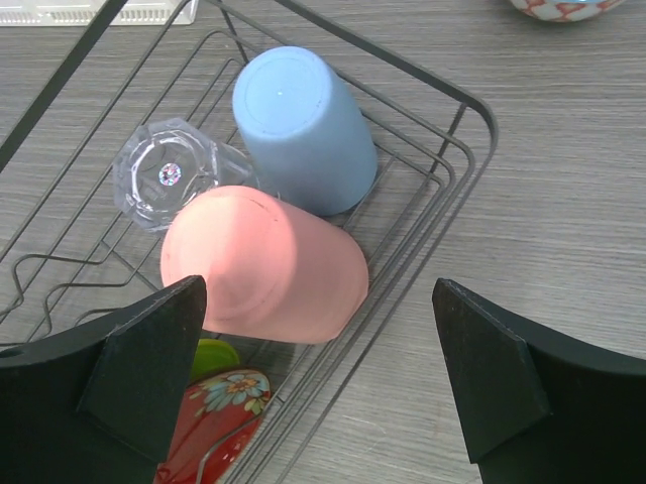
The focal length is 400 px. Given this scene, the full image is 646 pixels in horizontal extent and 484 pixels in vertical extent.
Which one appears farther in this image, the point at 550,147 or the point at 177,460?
the point at 550,147

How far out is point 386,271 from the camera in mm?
293

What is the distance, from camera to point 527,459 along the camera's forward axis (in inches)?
3.25

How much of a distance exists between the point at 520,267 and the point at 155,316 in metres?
0.25

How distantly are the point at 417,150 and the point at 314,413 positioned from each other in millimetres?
213

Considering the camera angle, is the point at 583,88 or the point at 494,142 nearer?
the point at 494,142

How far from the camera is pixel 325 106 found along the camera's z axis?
0.19 m

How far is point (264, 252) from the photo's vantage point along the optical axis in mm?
153

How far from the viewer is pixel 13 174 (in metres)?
0.38

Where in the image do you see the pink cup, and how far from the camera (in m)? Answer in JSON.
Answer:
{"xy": [263, 265], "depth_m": 0.152}

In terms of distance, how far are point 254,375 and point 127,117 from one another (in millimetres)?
275

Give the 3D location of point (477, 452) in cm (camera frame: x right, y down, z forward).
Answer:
(4.2, 5.8, 10.8)

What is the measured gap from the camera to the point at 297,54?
19.3 cm

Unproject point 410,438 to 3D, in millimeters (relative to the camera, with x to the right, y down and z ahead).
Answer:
(60, 137, 273)

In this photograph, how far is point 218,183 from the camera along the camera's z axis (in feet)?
0.71

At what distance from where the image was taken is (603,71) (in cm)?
28.6

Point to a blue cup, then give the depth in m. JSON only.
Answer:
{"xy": [304, 126], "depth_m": 0.187}

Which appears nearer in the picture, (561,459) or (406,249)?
(561,459)
